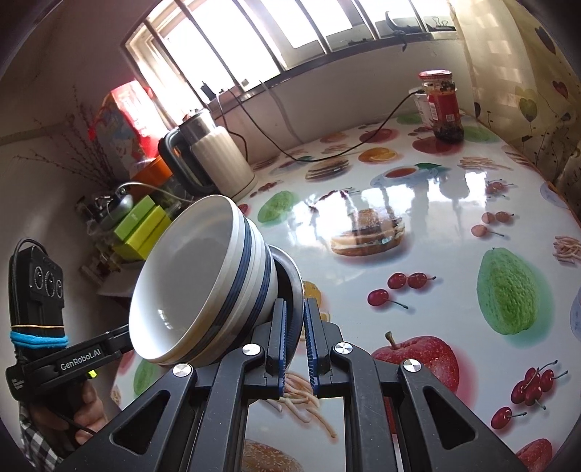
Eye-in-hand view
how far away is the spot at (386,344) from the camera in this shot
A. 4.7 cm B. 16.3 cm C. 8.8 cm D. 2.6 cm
B
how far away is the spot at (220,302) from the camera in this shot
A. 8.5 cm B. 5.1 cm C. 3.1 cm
A
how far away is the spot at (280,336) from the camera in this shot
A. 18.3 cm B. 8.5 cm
B
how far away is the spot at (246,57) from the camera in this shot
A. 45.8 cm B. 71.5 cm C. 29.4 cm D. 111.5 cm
A
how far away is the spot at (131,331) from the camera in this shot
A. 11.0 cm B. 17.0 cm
A
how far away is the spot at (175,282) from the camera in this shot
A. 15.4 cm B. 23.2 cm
A
